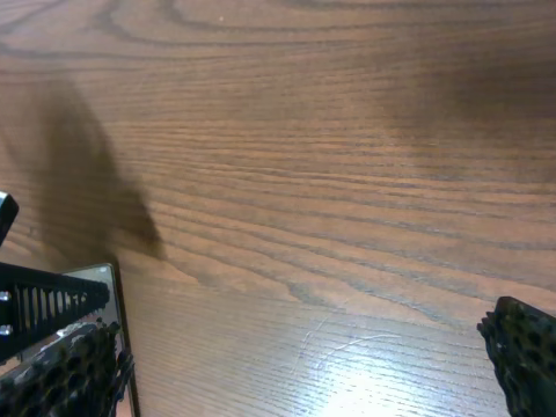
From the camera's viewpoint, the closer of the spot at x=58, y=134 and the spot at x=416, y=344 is the spot at x=416, y=344.
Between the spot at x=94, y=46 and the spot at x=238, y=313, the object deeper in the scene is the spot at x=94, y=46.
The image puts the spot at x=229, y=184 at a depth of thirty centimetres.
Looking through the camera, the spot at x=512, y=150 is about twenty-two centimetres away.
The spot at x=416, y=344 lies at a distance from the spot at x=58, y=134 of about forty centimetres.
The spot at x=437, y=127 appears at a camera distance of twenty-four centimetres.
